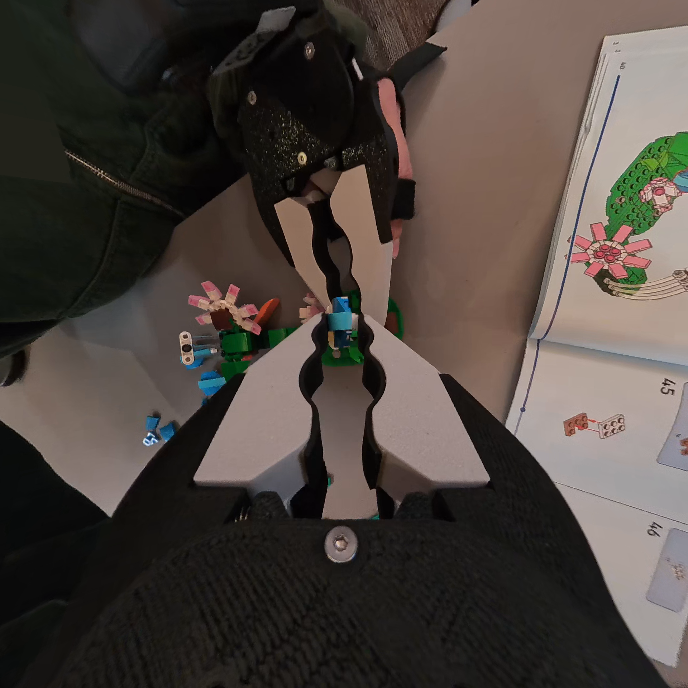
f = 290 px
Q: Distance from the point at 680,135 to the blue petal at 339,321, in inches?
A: 9.3 inches.
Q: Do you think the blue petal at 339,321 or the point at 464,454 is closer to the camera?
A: The point at 464,454.
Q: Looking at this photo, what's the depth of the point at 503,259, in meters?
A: 0.213 meters.
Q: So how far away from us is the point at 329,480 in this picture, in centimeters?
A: 27.5 centimeters.
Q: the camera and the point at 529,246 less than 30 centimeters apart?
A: Yes.
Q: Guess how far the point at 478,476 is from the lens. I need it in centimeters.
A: 6.5 centimeters.
